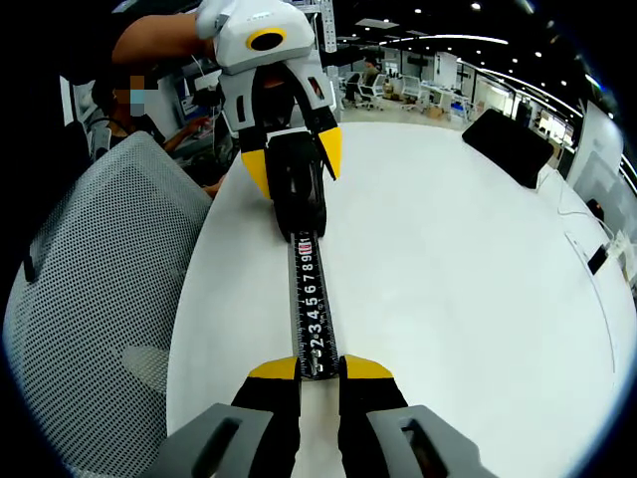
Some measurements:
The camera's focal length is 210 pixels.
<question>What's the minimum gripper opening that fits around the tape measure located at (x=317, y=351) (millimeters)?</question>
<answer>24 mm</answer>
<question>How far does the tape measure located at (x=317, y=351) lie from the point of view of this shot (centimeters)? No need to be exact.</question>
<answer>12 cm</answer>
